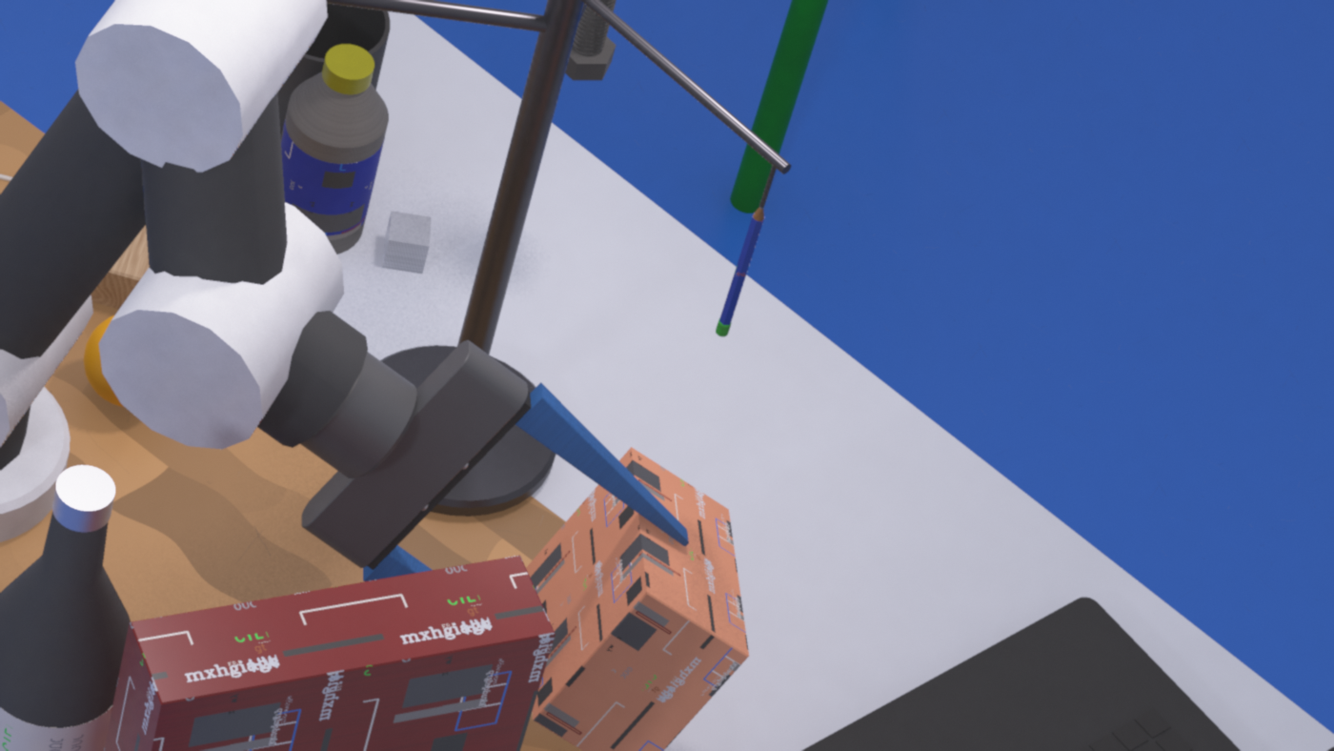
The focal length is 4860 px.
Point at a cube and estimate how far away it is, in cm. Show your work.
Position in the image: (407, 242)
Opposite edges: (402, 269), (411, 213)
Size in the image = √((411 − 402)² + (269 − 213)²) = 57 px
Real size ≈ 3.5 cm
Distance from the camera = focal length × real size ÷ size in the image = 4860 × 3.5 ÷ 57 = 298.4 cm
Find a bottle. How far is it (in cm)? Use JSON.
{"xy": [334, 145], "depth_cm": 294.2}
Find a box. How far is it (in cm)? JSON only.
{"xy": [637, 617], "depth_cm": 261.1}
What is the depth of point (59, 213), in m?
2.608
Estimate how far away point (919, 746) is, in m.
2.838
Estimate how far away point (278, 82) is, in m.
2.520
